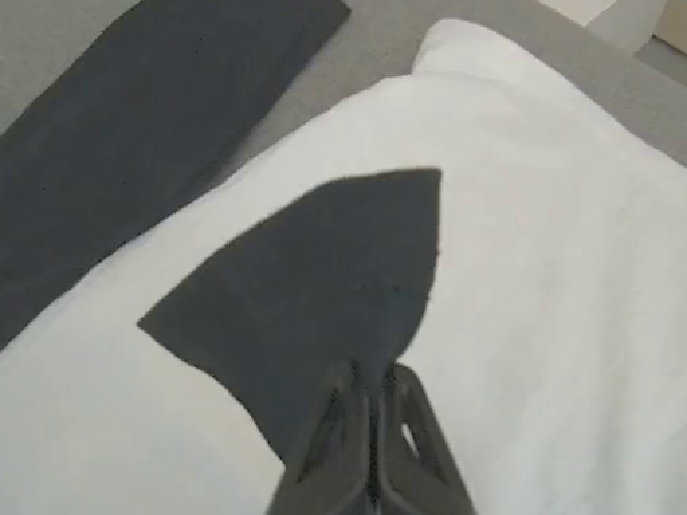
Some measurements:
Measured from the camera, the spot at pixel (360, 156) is 0.31 m away.
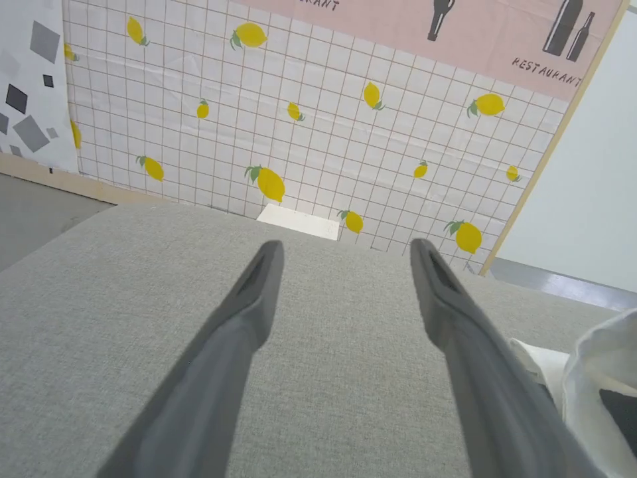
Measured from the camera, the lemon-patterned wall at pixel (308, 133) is 0.85 m away.
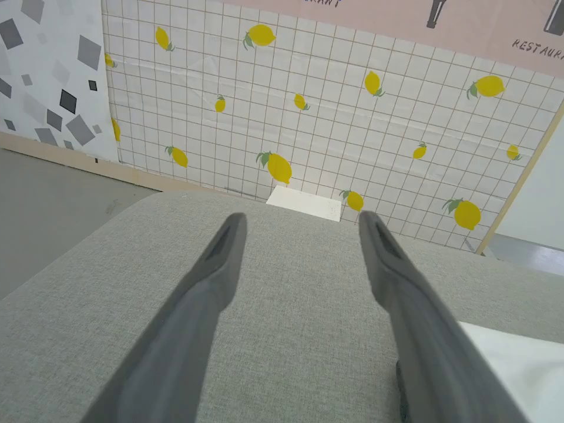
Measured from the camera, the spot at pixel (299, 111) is 0.82 m away.
